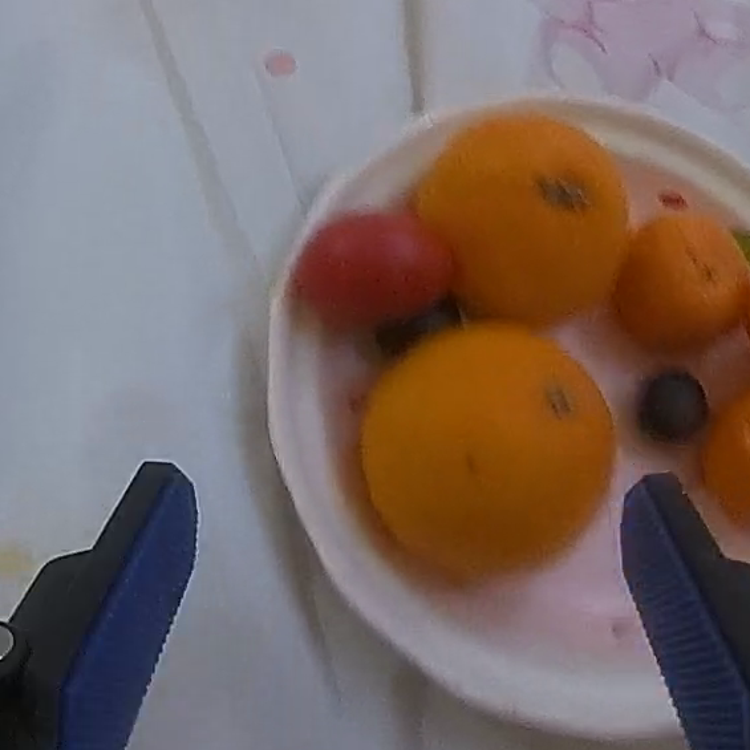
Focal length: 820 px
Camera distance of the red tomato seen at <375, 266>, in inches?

8.2 in

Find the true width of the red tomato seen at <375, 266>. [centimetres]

2.9 cm

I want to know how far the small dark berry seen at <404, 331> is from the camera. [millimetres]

221 mm

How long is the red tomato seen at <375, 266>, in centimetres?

4.2 cm

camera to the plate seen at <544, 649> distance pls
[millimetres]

199 mm

